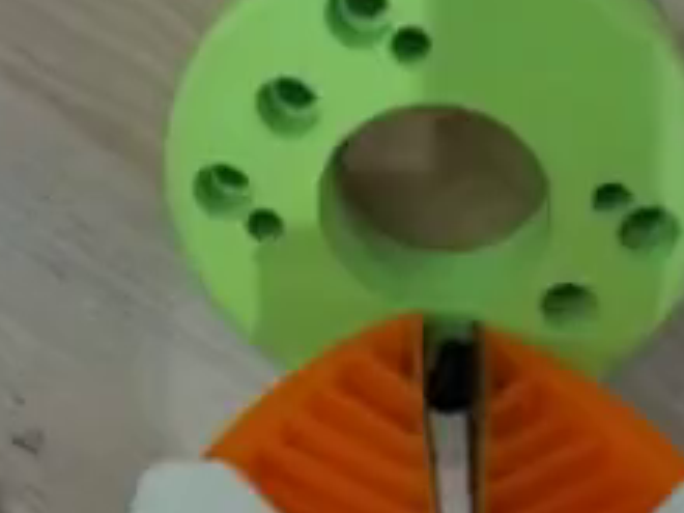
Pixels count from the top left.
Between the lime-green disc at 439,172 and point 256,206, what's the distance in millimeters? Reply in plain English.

About 33 millimetres, straight-line.

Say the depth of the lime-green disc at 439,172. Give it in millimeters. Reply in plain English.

It's 198 millimetres away.

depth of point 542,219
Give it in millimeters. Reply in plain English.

Close to 193 millimetres.

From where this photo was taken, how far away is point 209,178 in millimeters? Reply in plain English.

It's about 191 millimetres away.

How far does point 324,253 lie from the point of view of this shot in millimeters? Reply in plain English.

Roughly 205 millimetres.

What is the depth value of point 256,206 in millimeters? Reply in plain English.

202 millimetres from the camera.

